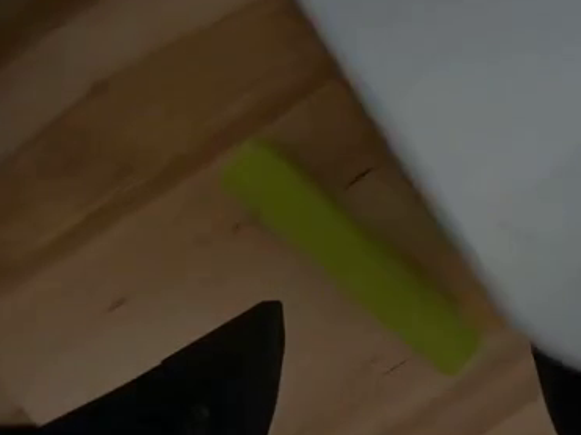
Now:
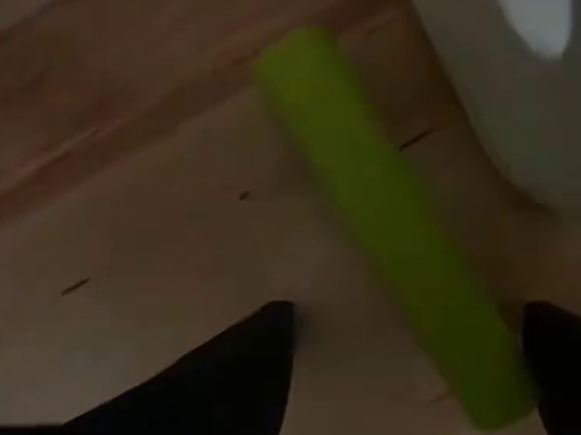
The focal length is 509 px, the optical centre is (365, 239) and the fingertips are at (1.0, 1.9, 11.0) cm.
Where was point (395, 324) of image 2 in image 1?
[358, 312]
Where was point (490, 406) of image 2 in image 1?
[450, 357]
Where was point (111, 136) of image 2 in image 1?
[133, 193]
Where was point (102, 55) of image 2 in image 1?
[120, 135]
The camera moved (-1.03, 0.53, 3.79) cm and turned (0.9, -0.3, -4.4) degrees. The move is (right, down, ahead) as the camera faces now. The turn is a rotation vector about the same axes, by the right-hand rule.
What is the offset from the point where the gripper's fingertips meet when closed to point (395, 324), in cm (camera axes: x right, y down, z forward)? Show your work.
In image 1: (358, 312)
Lens distortion: small
With the camera's turn undone = (358, 312) rotated by (-0.9, 0.3, 4.4) degrees = (355, 320)
Disparity in x = 355 - 395 = -40 px
Pixels from centre = 355 - 365 = -10 px
Depth = (focal length * move right - pixels from centre * move ahead) / disparity = (509 * (-1.03) - (-10) * 3.79) / (-40) = (-524.27 - (-37.9)) / (-40) = -486.37 / (-40) = 12.2 cm
Right of the camera = (x - centre x) * depth / focal length = (395 - 365) * 12.2 / 509 = 0.7 cm
Down from the camera = (y - centre y) * depth / focal length = (324 - 239) * 12.2 / 509 = 2.0 cm
From the fingertips = (right, down, depth) - fingertips = (0.7, 2.0, 12.2) - (1.0, 1.9, 11.0) = (-0.3, 0.1, 1.2) cm
If I closed now, would that point be between the fingertips? maybe
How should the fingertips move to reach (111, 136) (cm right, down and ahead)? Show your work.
In image 1: (133, 193)
Lens distortion: small
With the camera's turn undone = (133, 193) rotated by (-0.9, 0.3, 4.4) degrees = (140, 184)
Disparity in y = 184 - 136 = 48 px
Pixels from centre = 184 - 239 = -55 px
Depth = (focal length * move down - pixels from centre * move ahead) / disparity = (509 * 0.53 - (-55) * 3.79) / 48 = (269.77 - (-208.45)) / 48 = 478.22 / 48 = 10.0 cm
Right of the camera = (x - centre x) * depth / focal length = (111 - 365) * 10.0 / 509 = -5.0 cm
Down from the camera = (y - centre y) * depth / focal length = (136 - 239) * 10.0 / 509 = -2.0 cm
From the fingertips = (right, down, depth) - fingertips = (-5.0, -2.0, 10.0) - (1.0, 1.9, 11.0) = (-6.0, -3.9, -1.0) cm
If I closed now, would that point be between the fingertips? no
